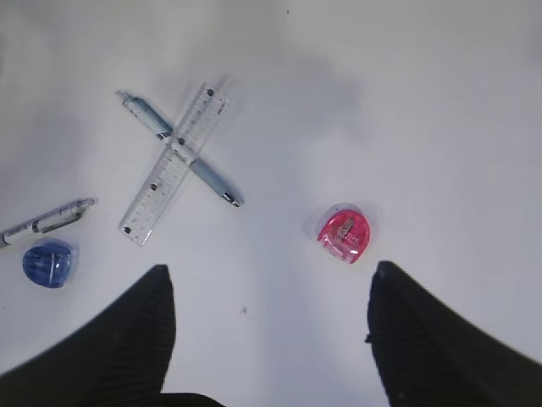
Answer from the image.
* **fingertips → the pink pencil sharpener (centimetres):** 22.4
